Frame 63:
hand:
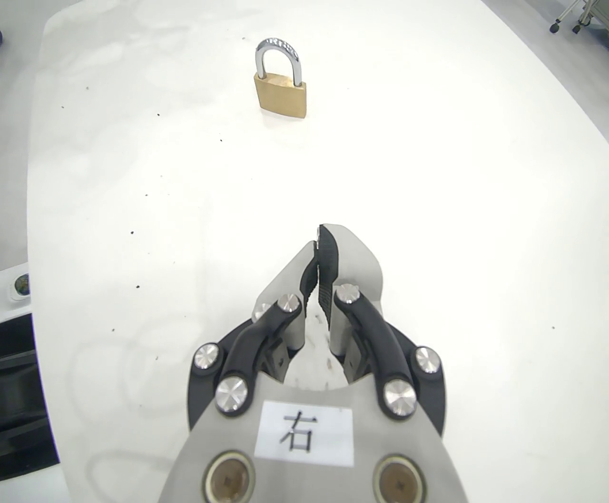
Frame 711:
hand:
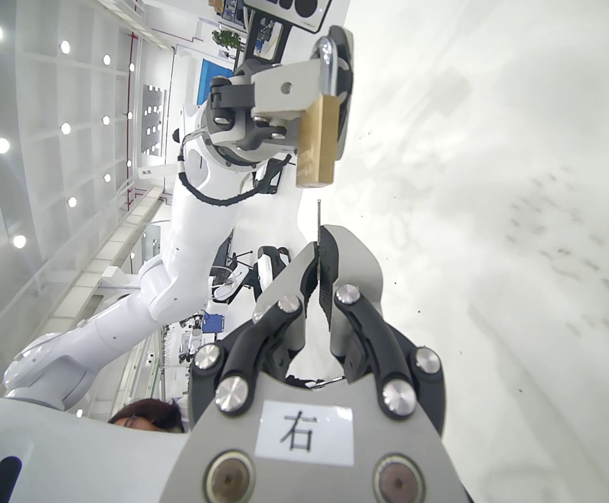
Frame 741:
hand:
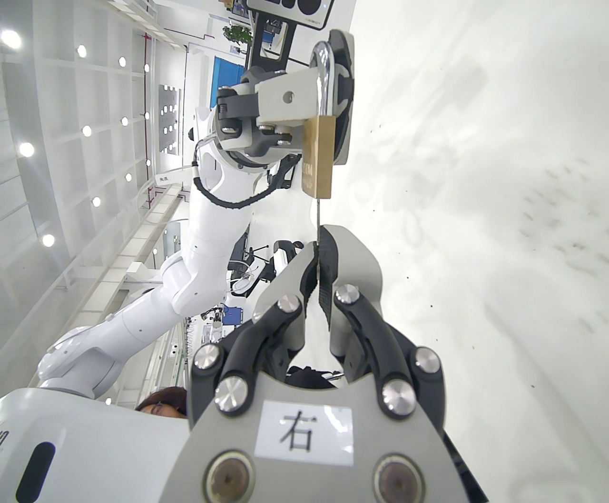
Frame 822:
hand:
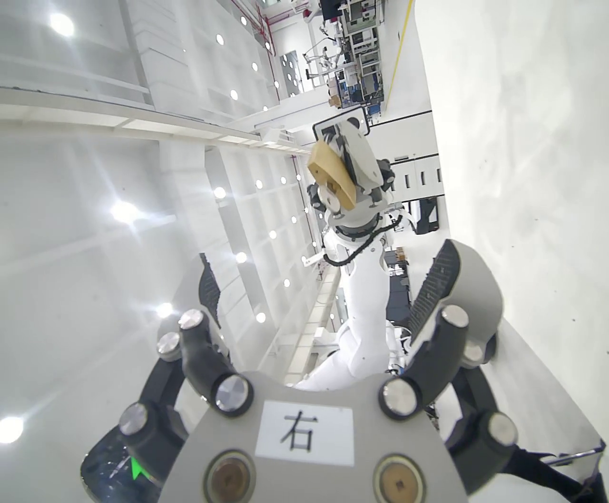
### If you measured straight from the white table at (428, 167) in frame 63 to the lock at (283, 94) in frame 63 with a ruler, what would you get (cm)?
14.0 centimetres

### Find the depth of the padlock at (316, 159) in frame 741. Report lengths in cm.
9.7 centimetres

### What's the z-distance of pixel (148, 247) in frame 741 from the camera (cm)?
493.2 centimetres

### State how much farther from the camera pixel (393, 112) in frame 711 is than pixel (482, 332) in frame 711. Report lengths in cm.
11.7 centimetres

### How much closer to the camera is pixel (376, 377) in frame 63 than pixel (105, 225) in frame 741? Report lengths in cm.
421.1 centimetres

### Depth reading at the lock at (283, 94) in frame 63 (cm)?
19.5 centimetres

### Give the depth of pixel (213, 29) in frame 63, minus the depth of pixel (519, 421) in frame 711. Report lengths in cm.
10.4 centimetres

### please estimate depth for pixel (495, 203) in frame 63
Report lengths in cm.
18.8 centimetres

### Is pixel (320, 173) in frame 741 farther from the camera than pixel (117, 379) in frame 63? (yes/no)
no

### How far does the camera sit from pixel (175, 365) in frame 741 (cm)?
441.2 centimetres

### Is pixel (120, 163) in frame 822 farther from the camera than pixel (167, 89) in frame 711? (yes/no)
no

